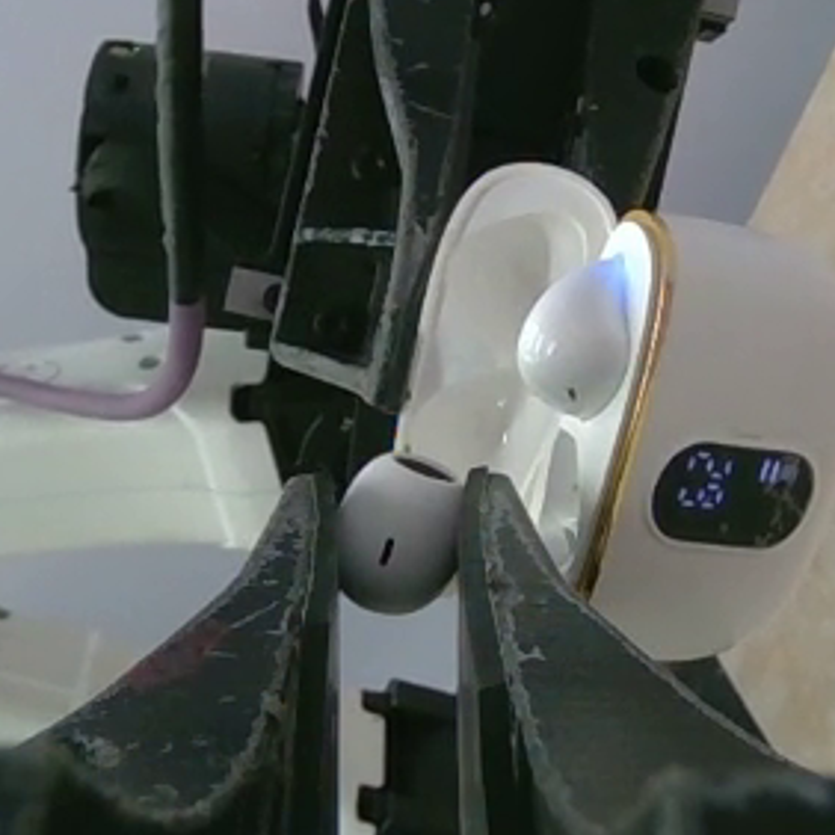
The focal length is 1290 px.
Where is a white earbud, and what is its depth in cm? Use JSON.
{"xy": [398, 507], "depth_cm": 14.1}
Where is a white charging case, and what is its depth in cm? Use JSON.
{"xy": [679, 484], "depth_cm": 13.5}
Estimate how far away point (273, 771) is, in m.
0.069
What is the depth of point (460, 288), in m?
0.159
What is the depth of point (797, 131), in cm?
68.2
